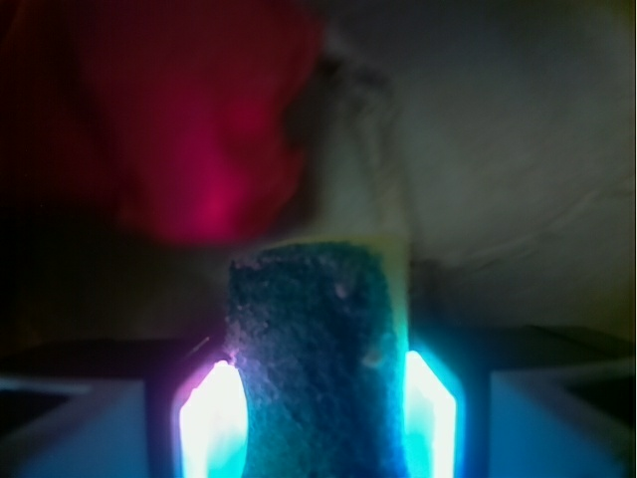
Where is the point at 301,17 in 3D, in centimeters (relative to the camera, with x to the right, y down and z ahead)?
(0.0, -5.4, 7.6)

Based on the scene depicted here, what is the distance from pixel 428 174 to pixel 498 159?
0.016m

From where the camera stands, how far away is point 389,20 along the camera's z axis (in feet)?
0.246

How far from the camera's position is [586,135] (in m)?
0.067

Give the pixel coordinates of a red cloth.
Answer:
[169, 119]

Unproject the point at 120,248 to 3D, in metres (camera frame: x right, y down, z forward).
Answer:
(-0.048, 0.001, 0.086)

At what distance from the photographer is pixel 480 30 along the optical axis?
7.1cm

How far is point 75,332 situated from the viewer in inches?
3.47

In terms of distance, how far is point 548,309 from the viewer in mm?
70

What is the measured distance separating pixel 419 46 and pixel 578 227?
5.5cm

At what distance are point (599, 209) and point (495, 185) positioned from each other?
2.4 centimetres

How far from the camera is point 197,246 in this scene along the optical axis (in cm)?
8.3

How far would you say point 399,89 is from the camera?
0.076 m

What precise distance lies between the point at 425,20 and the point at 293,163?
0.151ft

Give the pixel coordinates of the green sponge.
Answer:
[314, 350]

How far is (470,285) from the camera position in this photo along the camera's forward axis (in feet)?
0.241
